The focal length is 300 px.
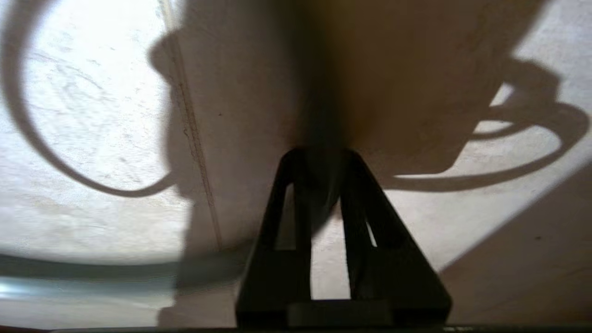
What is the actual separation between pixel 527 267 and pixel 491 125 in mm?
191

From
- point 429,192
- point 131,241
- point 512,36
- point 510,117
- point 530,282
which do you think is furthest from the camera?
point 530,282

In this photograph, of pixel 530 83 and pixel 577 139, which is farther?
pixel 577 139

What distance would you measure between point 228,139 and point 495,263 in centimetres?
22.7

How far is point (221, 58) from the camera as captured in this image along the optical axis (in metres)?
0.092

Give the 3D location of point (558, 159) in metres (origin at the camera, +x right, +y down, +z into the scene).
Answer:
(0.117, -0.004, 0.132)

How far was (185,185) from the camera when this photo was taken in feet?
0.458

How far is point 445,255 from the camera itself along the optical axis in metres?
0.210

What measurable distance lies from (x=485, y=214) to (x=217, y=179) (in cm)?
14.9

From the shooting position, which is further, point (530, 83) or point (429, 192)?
point (429, 192)

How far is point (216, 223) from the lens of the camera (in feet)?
0.551

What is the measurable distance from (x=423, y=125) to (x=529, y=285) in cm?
25.9

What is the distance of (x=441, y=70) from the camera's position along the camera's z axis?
3.79 inches

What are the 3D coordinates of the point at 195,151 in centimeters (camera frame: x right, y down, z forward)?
(-4.1, -0.6, 12.3)

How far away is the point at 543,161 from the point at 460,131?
0.050 meters

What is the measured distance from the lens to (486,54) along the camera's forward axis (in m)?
0.091

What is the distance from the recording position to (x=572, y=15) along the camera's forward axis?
0.266ft

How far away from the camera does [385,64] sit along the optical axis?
0.312 feet

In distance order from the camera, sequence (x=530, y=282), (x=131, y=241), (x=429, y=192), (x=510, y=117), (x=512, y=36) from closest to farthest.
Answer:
1. (x=512, y=36)
2. (x=510, y=117)
3. (x=429, y=192)
4. (x=131, y=241)
5. (x=530, y=282)

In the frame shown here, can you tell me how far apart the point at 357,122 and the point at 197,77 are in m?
0.059

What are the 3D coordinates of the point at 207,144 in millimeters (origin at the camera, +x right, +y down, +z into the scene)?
(-36, -9, 120)

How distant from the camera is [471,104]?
106mm
